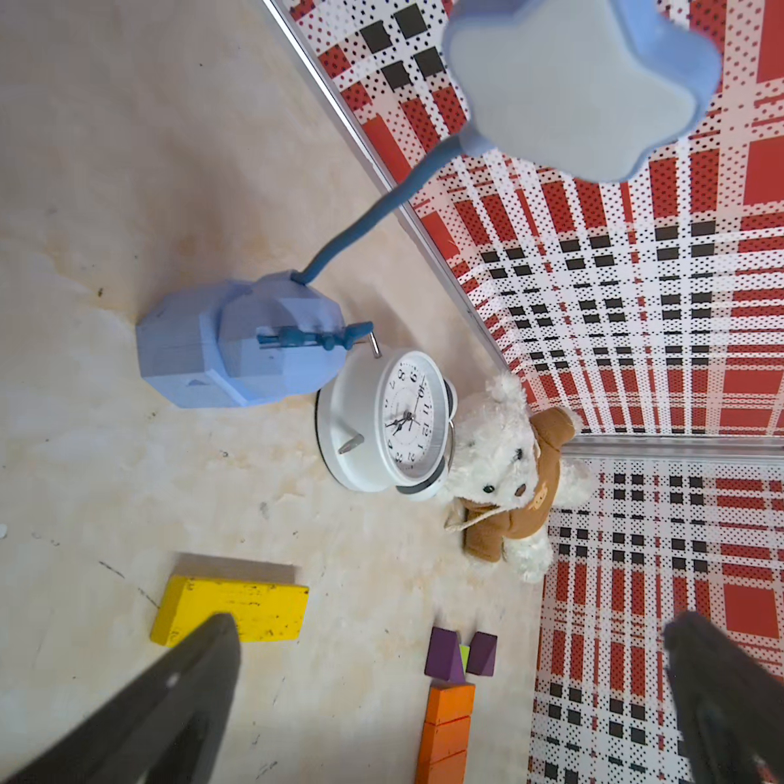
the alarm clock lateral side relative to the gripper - Left.
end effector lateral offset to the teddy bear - Right 62 mm.
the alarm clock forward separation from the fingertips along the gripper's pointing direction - 224 mm.
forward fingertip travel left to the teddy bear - 294 mm.
